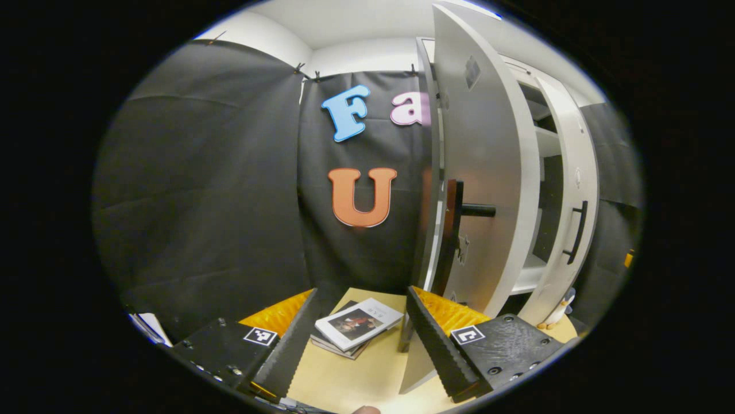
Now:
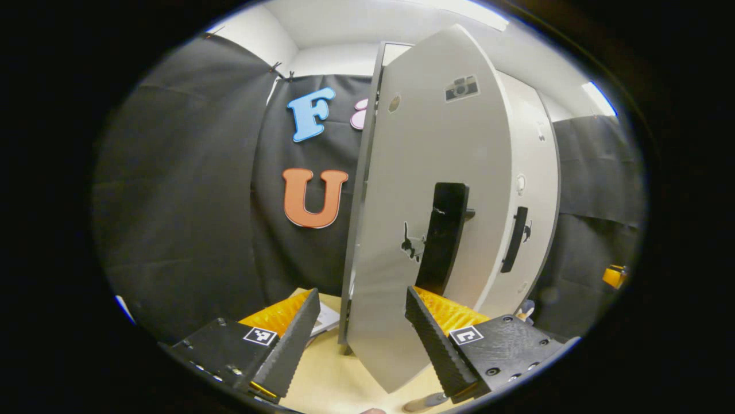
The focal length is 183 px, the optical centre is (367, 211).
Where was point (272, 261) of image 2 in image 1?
[323, 263]
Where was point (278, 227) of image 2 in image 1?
[328, 229]
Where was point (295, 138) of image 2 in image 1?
[336, 138]
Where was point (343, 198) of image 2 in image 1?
[394, 195]
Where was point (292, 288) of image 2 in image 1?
[344, 289]
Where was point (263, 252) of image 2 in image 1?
[314, 255]
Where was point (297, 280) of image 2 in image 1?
[351, 281]
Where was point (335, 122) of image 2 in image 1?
[375, 119]
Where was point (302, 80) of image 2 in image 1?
[330, 79]
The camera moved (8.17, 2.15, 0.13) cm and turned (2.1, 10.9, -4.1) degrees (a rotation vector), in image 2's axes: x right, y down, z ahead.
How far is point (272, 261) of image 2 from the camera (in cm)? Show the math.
In image 1: (323, 263)
Lens distortion: too large to triangulate
Depth ~ 88.1 cm
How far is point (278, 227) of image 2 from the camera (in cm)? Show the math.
In image 1: (328, 229)
Lens distortion: too large to triangulate
Depth ~ 85.5 cm
